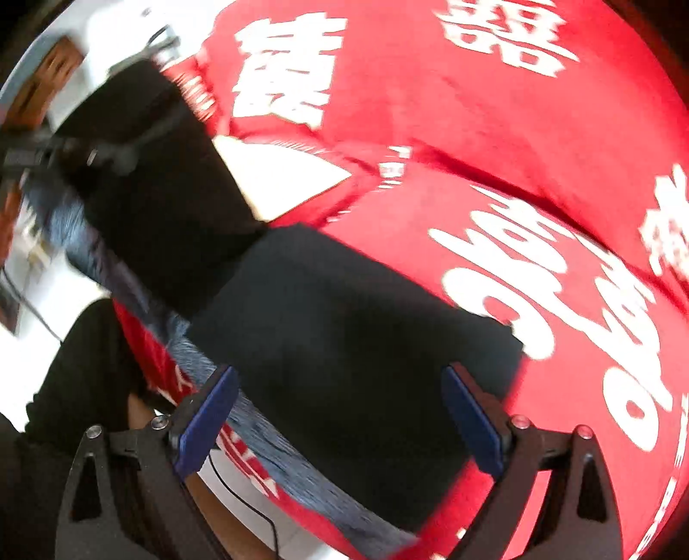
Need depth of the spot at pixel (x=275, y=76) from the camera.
474 mm
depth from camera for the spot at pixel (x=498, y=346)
170 mm
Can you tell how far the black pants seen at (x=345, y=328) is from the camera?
198 mm
